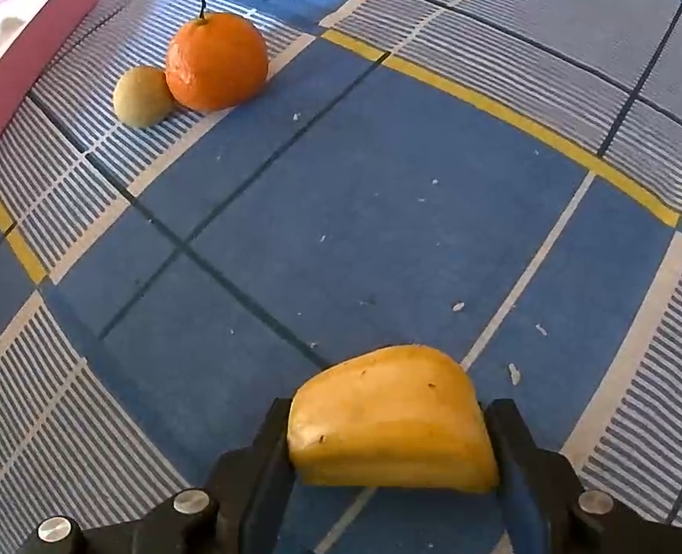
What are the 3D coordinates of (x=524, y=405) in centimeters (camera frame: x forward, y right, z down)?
(11.9, 4.9, 3.5)

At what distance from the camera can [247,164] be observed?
16.6 cm

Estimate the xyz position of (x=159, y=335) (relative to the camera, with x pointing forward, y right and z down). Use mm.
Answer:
(142, -58, 18)

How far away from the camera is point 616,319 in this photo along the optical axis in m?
0.124

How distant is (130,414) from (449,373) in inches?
3.81

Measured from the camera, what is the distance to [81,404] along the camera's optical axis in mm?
135

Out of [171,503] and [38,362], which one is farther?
[38,362]

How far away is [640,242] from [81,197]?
207 millimetres

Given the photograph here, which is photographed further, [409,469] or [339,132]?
[339,132]

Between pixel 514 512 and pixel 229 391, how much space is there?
0.084m

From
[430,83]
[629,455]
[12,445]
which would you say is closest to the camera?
[629,455]

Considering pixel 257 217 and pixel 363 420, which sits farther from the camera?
pixel 257 217

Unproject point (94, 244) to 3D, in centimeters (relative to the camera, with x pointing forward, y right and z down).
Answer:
(16.1, -9.2, -1.2)

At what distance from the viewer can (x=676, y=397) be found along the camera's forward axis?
0.111 m

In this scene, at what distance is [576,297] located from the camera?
0.423 feet

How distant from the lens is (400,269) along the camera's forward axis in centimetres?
14.1

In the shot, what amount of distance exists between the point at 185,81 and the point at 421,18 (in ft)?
0.349

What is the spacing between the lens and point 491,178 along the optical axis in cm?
15.0

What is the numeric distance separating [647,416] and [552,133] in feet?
0.336

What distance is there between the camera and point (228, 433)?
127 millimetres

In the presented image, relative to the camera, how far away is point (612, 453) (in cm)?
10.8

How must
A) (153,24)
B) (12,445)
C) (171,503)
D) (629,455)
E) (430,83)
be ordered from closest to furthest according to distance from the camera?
(171,503) → (629,455) → (12,445) → (430,83) → (153,24)

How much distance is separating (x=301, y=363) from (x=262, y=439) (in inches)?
1.45
